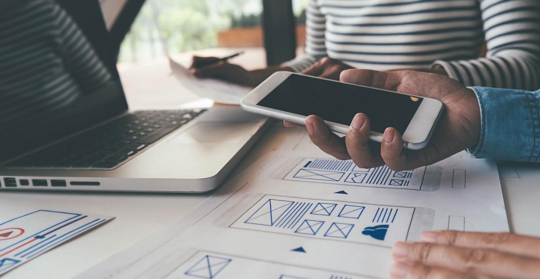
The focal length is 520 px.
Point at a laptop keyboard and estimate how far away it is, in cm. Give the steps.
Pixel: (108, 142)
Edge pixels: (6, 166), (202, 111)
Apparent size = √((202 − 6)² + (166 − 111)²) = 204 px
Real size ≈ 16.9 cm
Distance from the camera = focal length × real size ÷ apparent size = 520 × 16.9 ÷ 204 = 43.1 cm
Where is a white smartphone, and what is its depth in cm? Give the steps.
Pixel: (344, 105)
Edge pixels: (251, 91), (436, 120)
Apparent size = √((436 − 251)² + (120 − 91)²) = 187 px
Real size ≈ 13.0 cm
Distance from the camera = focal length × real size ÷ apparent size = 520 × 13.0 ÷ 187 = 36.1 cm
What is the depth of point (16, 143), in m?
0.427
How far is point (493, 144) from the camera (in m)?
0.357
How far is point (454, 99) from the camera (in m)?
0.373
